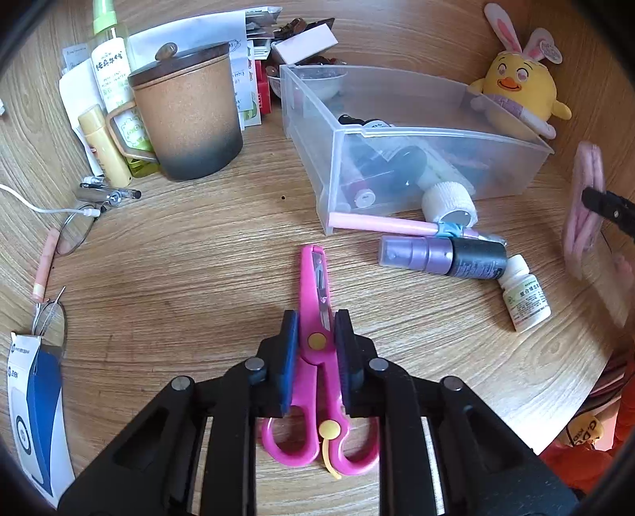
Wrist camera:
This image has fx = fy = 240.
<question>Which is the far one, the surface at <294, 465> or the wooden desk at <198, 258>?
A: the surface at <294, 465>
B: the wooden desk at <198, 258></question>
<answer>B</answer>
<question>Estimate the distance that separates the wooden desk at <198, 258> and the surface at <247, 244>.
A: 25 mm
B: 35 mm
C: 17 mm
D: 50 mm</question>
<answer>B</answer>
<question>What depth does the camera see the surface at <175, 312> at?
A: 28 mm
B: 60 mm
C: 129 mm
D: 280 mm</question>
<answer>C</answer>
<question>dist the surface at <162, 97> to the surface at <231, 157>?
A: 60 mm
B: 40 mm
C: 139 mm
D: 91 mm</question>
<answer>D</answer>
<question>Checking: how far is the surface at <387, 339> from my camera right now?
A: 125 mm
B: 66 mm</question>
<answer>A</answer>
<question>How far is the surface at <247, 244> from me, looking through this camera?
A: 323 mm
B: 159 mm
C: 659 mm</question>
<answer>B</answer>
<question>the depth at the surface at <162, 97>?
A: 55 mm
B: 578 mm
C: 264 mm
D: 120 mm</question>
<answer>D</answer>
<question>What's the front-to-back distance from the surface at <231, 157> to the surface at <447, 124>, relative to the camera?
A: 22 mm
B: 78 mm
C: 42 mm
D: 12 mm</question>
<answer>B</answer>
